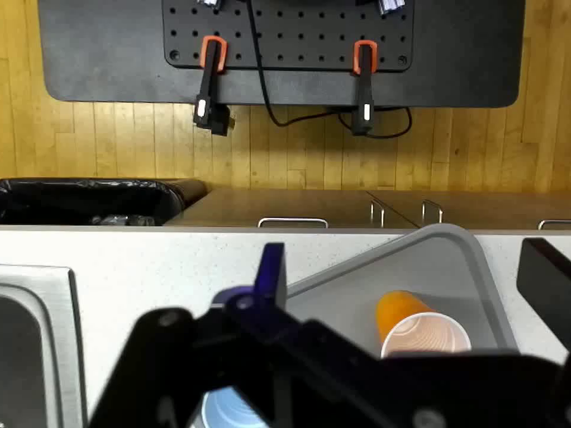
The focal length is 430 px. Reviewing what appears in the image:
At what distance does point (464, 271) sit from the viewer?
53.6 centimetres

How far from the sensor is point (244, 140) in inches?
54.52

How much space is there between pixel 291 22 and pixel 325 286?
327 mm

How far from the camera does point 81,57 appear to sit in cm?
54.5

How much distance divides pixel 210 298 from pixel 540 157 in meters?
1.299

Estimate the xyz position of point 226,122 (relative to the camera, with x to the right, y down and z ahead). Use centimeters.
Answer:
(-8.1, -12.7, 61.1)

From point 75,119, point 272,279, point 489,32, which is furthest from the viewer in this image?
point 75,119

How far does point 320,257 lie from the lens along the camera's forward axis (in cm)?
53.8

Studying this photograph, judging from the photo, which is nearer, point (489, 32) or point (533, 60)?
point (489, 32)

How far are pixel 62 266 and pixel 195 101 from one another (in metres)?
0.255

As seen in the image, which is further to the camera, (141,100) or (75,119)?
(75,119)

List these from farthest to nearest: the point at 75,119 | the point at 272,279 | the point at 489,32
the point at 75,119 > the point at 489,32 > the point at 272,279

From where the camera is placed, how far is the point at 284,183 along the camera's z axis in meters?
1.407

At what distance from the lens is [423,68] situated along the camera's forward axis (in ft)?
1.758

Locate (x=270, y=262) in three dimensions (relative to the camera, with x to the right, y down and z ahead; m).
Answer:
(-0.005, 0.016, 0.140)

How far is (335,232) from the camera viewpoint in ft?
1.781

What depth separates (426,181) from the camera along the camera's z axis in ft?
4.591

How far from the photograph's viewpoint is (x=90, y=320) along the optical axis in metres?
0.553

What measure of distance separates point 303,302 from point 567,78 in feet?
4.335

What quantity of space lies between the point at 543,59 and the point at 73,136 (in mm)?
1501

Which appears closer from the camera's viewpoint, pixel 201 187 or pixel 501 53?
pixel 501 53

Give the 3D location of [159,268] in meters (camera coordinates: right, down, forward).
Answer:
(-0.152, 0.066, 0.542)

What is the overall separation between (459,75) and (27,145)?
4.338 ft
